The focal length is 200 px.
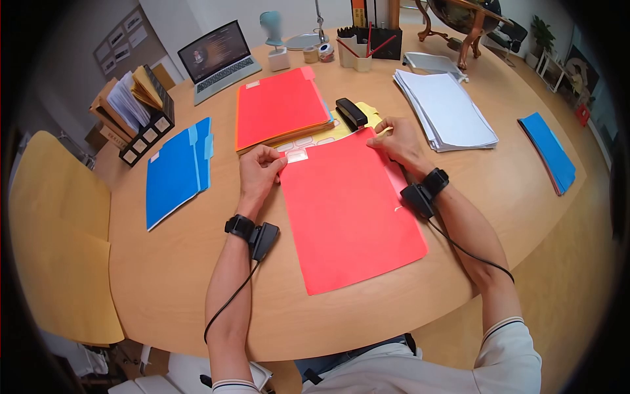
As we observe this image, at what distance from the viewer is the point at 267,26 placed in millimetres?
492

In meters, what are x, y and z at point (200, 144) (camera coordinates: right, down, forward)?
(-0.342, -0.148, 0.513)

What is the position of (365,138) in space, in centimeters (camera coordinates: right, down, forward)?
(10.5, -12.3, 42.6)

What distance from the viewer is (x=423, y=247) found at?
1.034ft

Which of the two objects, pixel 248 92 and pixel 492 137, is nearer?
pixel 492 137

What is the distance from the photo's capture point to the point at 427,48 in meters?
0.640

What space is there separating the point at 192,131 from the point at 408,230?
2.188ft

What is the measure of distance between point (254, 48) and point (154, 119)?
0.545 metres

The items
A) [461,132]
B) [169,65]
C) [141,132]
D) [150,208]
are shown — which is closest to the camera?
[461,132]

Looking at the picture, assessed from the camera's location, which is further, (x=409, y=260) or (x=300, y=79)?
(x=300, y=79)

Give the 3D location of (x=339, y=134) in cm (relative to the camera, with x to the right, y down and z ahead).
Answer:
(5.2, -13.9, 44.8)

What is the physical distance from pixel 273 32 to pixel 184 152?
496mm

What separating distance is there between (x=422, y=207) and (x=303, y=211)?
0.220m

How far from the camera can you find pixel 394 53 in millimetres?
554

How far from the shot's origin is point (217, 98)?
24.04 inches

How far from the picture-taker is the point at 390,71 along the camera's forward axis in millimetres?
544

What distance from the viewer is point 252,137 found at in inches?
17.69

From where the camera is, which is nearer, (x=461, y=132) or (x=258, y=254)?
(x=258, y=254)

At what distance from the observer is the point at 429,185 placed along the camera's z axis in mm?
312

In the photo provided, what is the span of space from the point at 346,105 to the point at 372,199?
234mm

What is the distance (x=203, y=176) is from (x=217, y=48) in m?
0.630

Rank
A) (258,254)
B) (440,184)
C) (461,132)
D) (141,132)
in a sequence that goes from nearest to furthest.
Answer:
(440,184) → (258,254) → (461,132) → (141,132)

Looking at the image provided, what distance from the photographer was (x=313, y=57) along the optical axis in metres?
0.603
